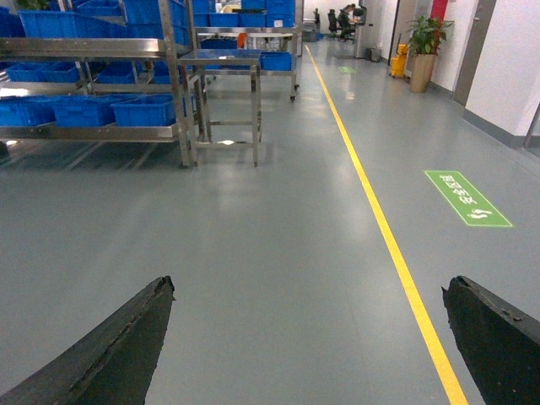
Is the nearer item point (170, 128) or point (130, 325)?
point (130, 325)

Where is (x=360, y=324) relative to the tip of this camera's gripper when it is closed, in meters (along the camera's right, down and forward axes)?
(0.325, 0.431, 1.226)

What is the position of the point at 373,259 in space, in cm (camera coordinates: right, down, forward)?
(48.3, 24.9, 167.2)

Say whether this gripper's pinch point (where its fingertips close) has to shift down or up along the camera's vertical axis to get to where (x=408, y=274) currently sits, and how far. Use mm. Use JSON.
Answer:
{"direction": "down", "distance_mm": 283}

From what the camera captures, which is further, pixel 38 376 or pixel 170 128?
pixel 170 128

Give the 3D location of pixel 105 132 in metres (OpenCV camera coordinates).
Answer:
(-1.174, -0.532, 2.327)

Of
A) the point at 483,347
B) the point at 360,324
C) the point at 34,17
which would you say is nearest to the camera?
the point at 483,347

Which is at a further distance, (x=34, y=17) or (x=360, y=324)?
(x=34, y=17)

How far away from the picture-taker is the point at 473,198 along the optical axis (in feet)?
7.300

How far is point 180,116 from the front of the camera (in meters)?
2.405

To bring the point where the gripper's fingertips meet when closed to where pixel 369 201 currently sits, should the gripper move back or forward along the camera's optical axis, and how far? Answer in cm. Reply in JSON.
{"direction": "forward", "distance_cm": 206.7}

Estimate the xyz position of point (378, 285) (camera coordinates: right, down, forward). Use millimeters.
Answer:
(459, 343, 1512)

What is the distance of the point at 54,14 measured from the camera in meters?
2.005

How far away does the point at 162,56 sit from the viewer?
83.34 inches

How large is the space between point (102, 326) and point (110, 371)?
0.012 meters

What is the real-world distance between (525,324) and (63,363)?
0.101m

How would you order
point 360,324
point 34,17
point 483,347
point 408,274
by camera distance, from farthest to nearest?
1. point 34,17
2. point 408,274
3. point 360,324
4. point 483,347

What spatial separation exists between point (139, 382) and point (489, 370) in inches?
3.39

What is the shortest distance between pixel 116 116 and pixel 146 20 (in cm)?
75.1

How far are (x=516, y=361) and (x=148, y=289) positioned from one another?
90 mm

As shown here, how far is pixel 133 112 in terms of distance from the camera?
90.04 inches

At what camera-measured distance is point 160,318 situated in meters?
0.091

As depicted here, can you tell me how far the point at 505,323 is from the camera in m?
0.080

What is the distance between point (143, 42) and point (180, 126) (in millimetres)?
583

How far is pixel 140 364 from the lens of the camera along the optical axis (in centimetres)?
8.1

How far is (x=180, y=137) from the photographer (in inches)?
97.53

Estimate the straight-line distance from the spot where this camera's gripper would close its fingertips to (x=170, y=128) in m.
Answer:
2.405
